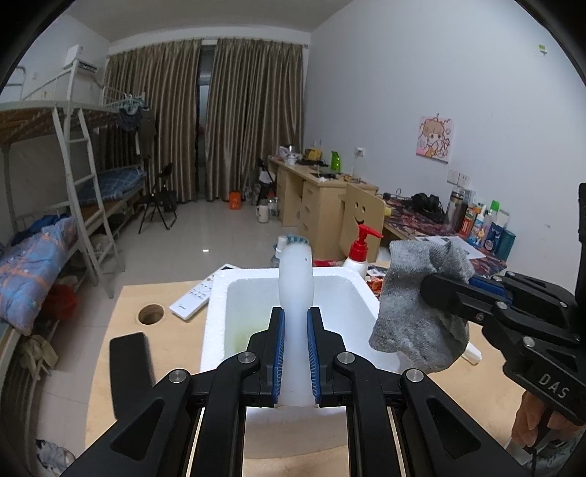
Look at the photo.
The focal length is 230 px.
1. What depth does the camera see point column 195, row 190 at? Use m. Round it. Leave out the unit.
3.3
2. whats closer to the camera point column 345, row 222 or point column 382, row 398
point column 382, row 398
3. From point column 271, row 160, how far is point column 300, row 136? Use m. Round it. Leave out the unit.
0.7
4. Compared with point column 438, row 168, is point column 300, row 136 closer to the camera? Return a boolean.
false
5. What is the distance between point column 195, row 190 and point column 382, row 398, measured point to point? Use m. Round it. Leave out the unit.
3.8
6. checking depth order, point column 446, row 110 or point column 271, row 160 nearer the camera?
point column 446, row 110
